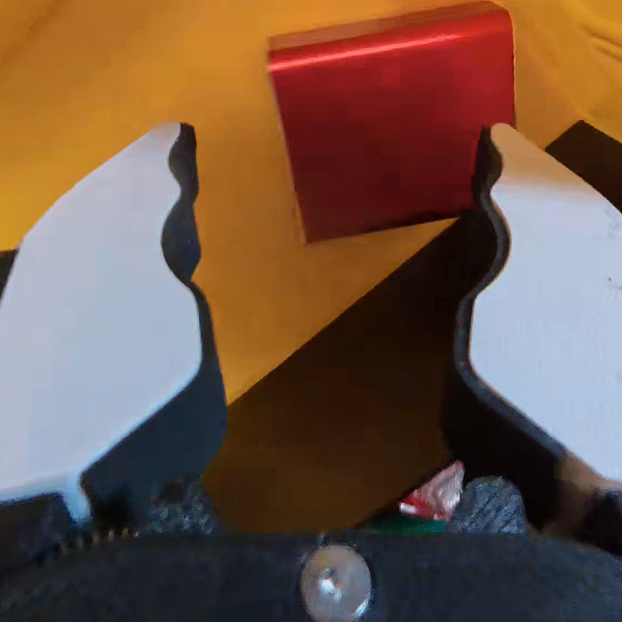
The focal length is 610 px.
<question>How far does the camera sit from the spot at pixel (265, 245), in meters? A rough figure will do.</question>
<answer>0.20 meters</answer>
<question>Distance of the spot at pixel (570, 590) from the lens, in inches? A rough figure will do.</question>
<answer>2 inches</answer>
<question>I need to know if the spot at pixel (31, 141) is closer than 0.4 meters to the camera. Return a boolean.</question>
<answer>True</answer>
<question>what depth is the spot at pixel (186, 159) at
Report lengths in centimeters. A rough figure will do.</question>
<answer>12 centimeters</answer>
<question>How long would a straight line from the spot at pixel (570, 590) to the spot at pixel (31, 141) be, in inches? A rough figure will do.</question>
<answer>7 inches</answer>
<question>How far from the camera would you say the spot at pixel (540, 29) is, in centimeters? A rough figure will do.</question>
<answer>14 centimeters</answer>
